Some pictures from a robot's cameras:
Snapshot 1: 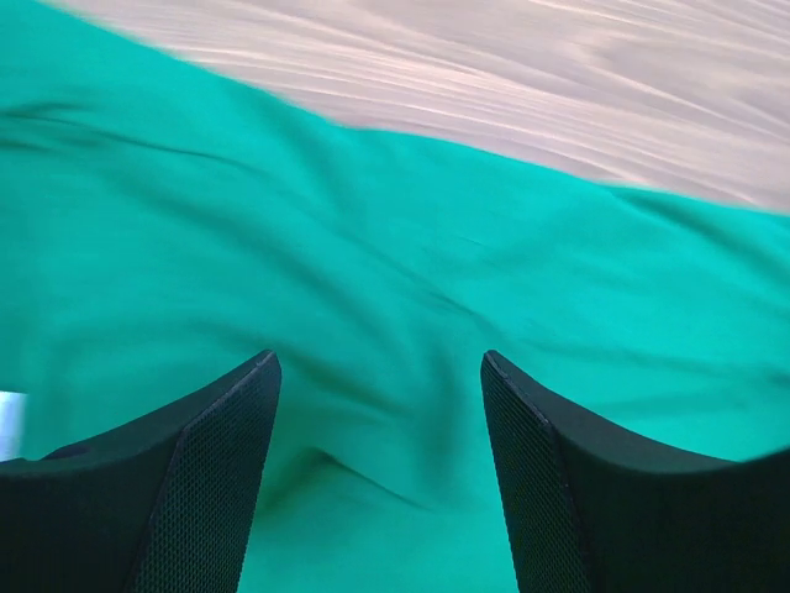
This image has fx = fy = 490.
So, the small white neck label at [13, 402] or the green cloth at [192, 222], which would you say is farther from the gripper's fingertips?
small white neck label
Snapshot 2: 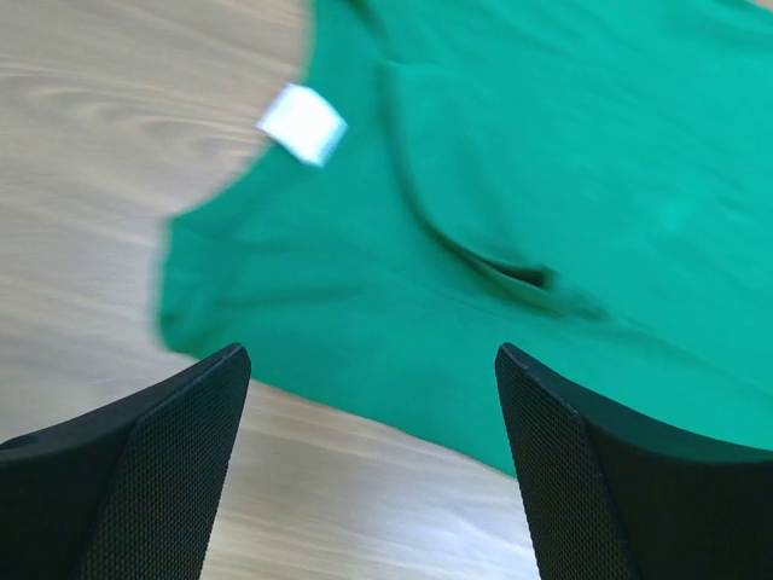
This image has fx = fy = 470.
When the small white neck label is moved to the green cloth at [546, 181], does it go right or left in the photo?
right
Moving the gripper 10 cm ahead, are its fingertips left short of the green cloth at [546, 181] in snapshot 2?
yes
